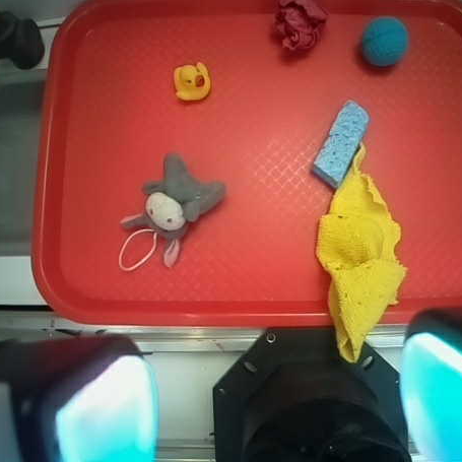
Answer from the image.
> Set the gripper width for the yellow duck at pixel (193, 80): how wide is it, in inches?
1.3 in.
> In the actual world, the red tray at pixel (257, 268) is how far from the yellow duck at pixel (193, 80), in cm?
18.1 cm.
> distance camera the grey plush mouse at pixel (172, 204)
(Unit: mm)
271 mm.
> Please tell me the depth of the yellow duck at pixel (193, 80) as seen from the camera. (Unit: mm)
303 mm.
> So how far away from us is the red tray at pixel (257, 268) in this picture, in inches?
11.8 in.
